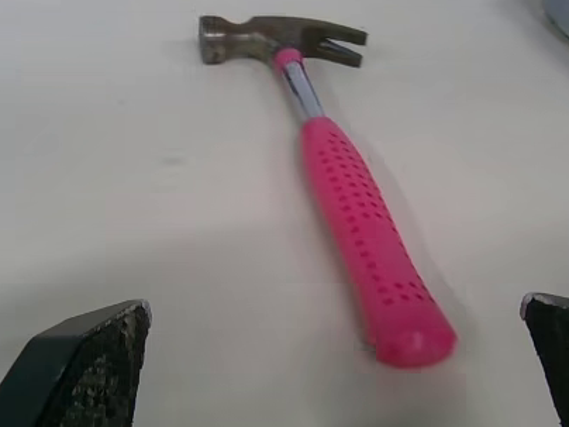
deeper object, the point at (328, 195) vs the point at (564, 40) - the point at (564, 40)
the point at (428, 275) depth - 7 inches
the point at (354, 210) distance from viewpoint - 6 inches
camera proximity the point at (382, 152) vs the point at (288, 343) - the point at (288, 343)
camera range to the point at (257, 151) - 8 inches
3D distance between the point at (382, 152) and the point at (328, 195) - 2 inches
